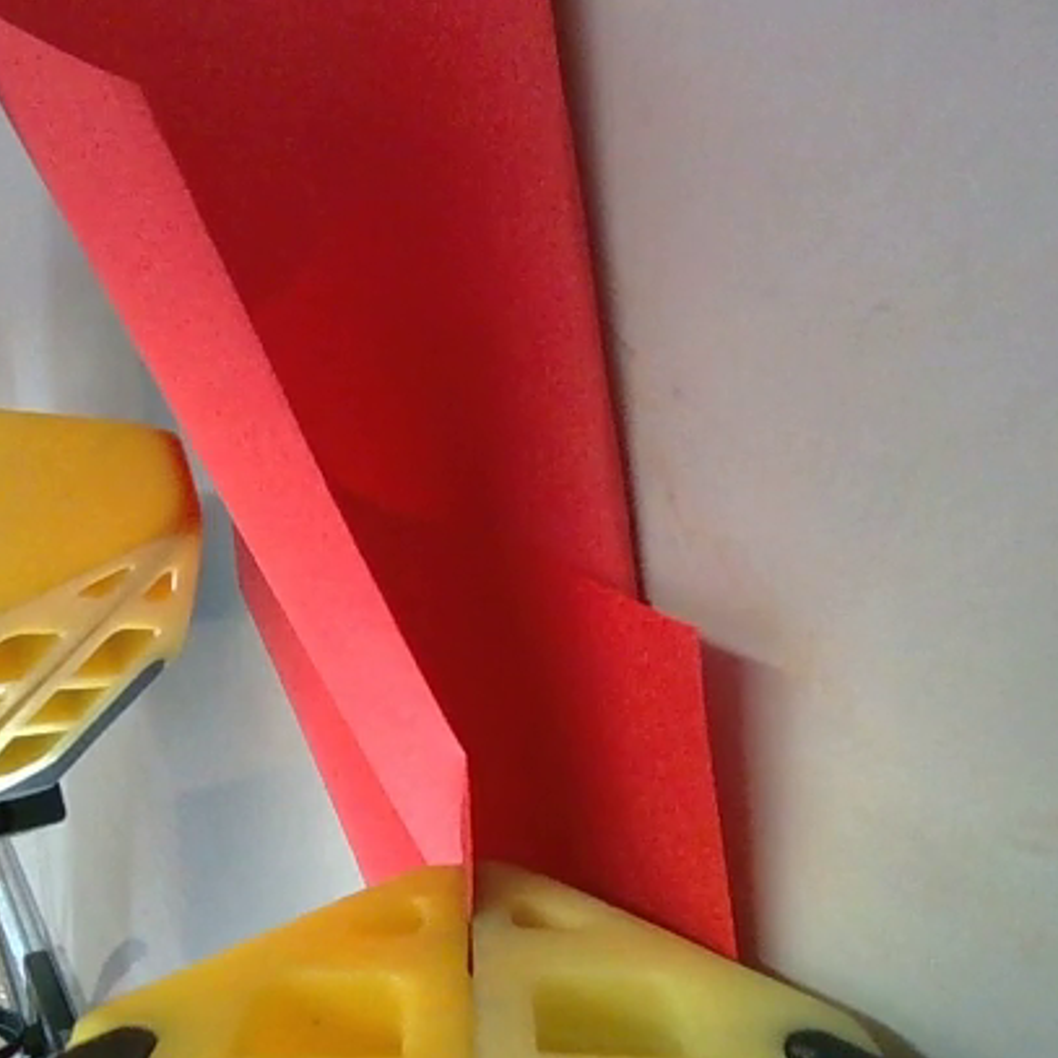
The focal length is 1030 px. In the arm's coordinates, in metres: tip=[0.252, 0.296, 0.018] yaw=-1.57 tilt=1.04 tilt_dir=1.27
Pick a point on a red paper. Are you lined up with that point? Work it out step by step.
Red paper: at (297, 139)
Where the gripper would land if lowered vertically: (558, 890)
Error right in the picture ≈ -0.010 m
Error up in the picture ≈ 0.068 m
Picture right, in the arm's axes = (cos(yaw), sin(yaw)) = (cos(-1.57), sin(-1.57)) = (0.001, -1.000)
Picture up, in the arm's axes = (-sin(yaw), cos(yaw)) = (1.000, 0.001)
Move = error right · picture right + error up · picture up = -0.010 · (0.001, -1.000) + 0.068 · (1.000, 0.001) = (0.068, 0.010) m
New position = tip + move = (0.252, 0.296) + (0.068, 0.010) = (0.320, 0.306) m
Length of the move = √(0.068² + 0.010²) = 0.069 m
Lined up (within 0.02 m)? 0.069 ≥ 0.02, so no
